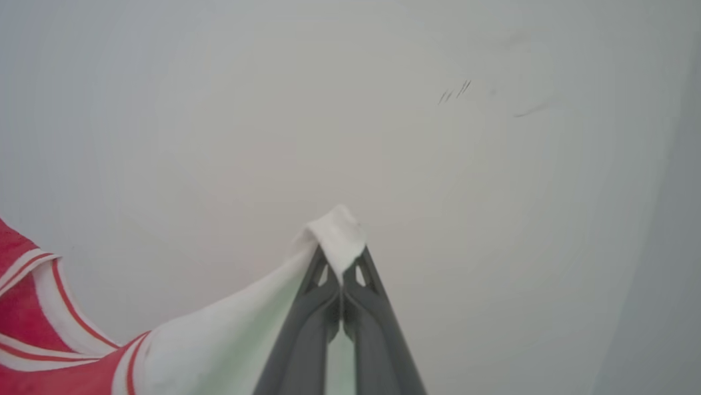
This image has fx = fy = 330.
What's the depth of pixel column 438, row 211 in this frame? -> 35.0 cm.
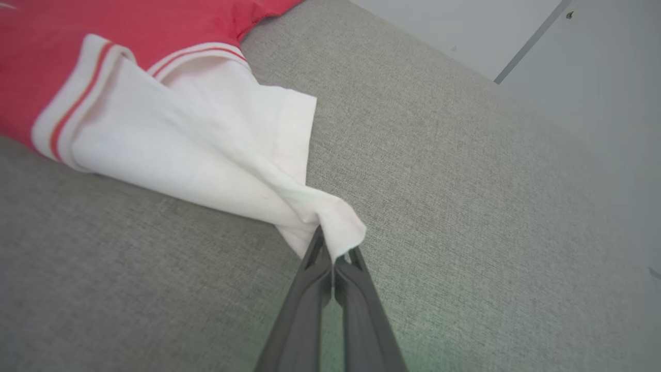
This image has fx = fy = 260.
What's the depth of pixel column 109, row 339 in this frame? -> 8.7 cm.
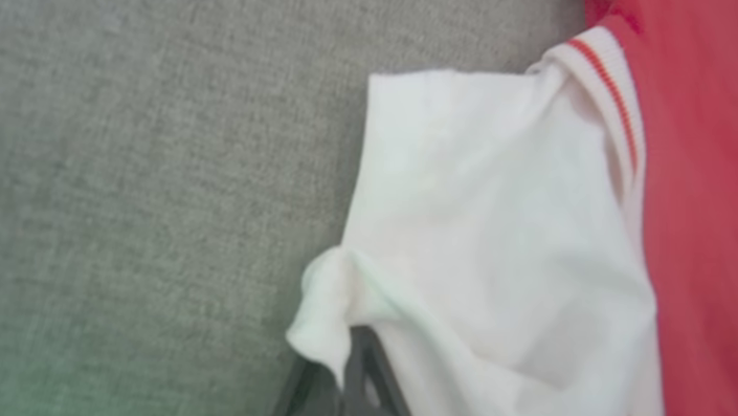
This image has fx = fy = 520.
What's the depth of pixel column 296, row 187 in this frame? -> 10.1 cm.
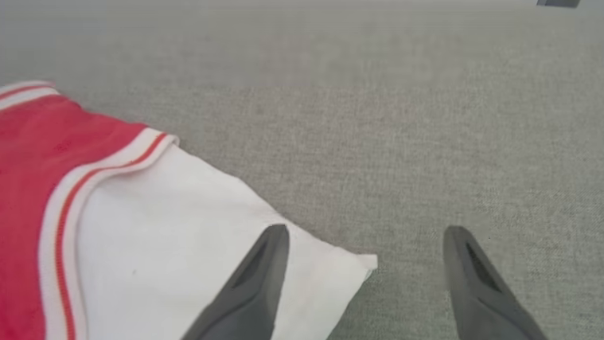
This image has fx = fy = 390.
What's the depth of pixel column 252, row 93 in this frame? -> 23.2 cm.
